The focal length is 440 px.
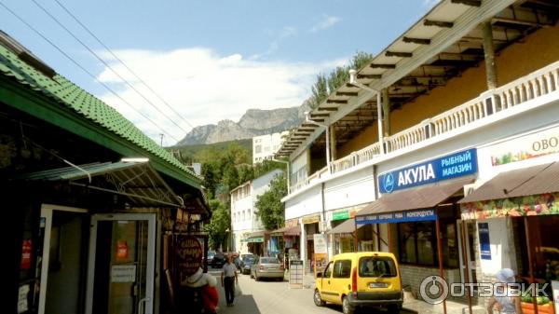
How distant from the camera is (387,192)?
1658 cm

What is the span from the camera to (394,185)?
16031 mm

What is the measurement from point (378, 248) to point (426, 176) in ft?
17.3

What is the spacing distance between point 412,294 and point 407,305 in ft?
4.12

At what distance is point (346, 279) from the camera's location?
12.3 metres

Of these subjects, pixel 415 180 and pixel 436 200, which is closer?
pixel 436 200

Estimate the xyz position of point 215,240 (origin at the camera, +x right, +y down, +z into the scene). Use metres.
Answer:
(-9.03, 11.87, 62.94)

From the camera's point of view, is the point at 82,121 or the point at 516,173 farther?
the point at 516,173

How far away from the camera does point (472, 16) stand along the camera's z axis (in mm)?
12070

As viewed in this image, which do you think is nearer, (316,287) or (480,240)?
(480,240)

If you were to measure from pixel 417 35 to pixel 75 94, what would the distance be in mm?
9959

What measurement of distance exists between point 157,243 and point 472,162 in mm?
8315

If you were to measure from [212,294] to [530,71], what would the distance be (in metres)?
10.7

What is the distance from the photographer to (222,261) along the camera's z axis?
39750mm

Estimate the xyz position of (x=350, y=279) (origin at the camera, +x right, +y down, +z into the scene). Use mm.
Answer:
(1916, 3306, 11953)

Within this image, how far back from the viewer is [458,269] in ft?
45.2

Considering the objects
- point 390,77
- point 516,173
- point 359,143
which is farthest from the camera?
point 359,143

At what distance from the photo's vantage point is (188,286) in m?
9.97

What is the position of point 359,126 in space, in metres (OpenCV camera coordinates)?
(4.37, -1.69, 24.41)

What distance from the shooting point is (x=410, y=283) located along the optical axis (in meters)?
15.5

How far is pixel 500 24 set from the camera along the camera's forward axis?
40.9 feet

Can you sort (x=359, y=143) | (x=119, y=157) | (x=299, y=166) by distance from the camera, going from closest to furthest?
(x=119, y=157), (x=359, y=143), (x=299, y=166)

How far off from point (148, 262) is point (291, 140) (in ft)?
74.2
